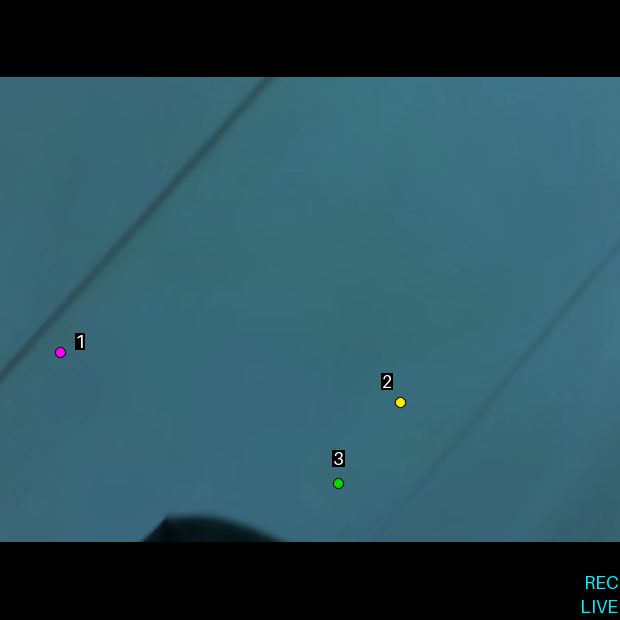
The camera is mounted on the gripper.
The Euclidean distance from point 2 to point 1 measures 275 mm.
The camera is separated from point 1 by 491 mm.
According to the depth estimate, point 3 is 687 mm from the camera.
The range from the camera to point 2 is 687 mm.
